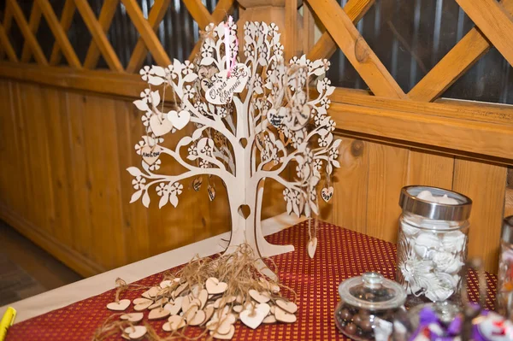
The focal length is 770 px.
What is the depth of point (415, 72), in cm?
130.1
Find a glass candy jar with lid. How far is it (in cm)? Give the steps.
Position in the image: (432, 243)
Edges: (429, 301), (434, 187)
Apparent size = sqrt((434 - 429)^2 + (301 - 187)^2) = 114 px
Physical size: about 15.5 cm
Depth = focal length * physical size / apparent size = 770 * 15.5 / 114 = 104.7 cm
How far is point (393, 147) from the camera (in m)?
1.318
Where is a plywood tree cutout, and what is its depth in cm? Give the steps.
Position in the image: (240, 126)
Edges: (144, 67), (331, 195)
Apparent size = sqrt((331 - 144)^2 + (195 - 67)^2) = 227 px
Physical size: about 34.0 cm
Depth = focal length * physical size / apparent size = 770 * 34.0 / 227 = 115.3 cm
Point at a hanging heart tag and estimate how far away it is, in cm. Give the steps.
Position in the image: (227, 85)
Edges: (209, 101), (247, 67)
Apparent size = sqrt((247 - 209)^2 + (101 - 67)^2) = 51 px
Physical size: about 7.5 cm
Depth = focal length * physical size / apparent size = 770 * 7.5 / 51 = 113.2 cm
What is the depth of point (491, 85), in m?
1.212
